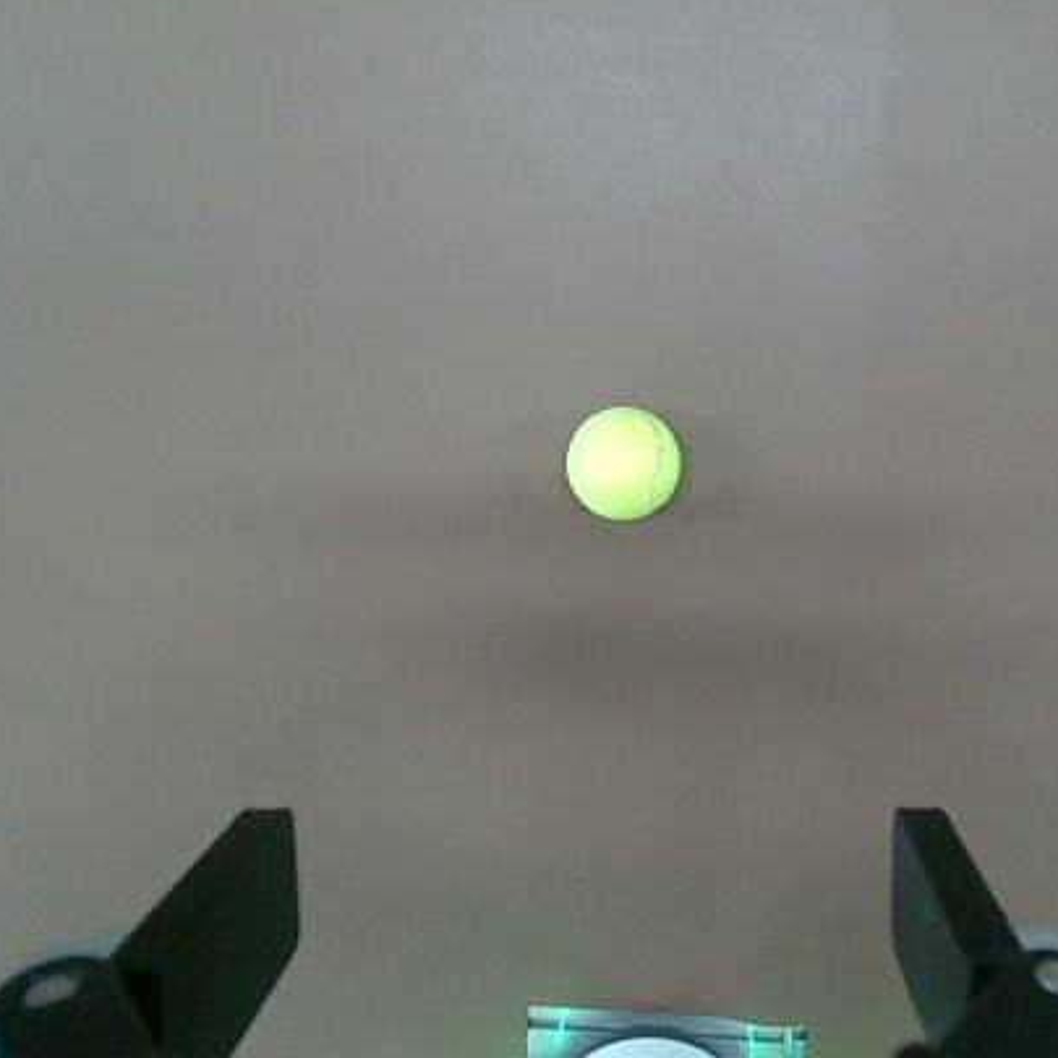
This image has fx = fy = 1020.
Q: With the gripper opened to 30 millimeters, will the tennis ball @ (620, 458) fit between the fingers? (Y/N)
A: N
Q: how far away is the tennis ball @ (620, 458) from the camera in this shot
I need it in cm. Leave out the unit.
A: 57.0
